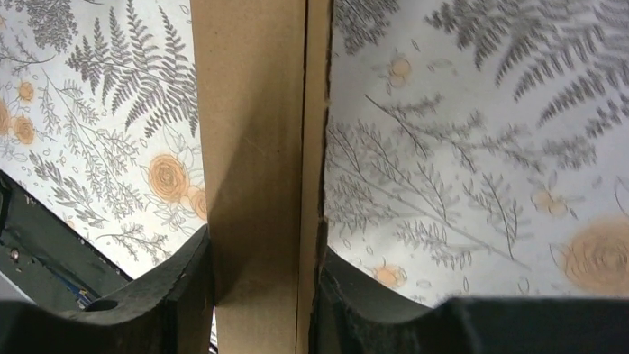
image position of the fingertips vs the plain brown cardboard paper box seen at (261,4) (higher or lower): lower
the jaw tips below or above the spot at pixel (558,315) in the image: above
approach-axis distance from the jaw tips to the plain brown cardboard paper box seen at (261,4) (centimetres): 0.8
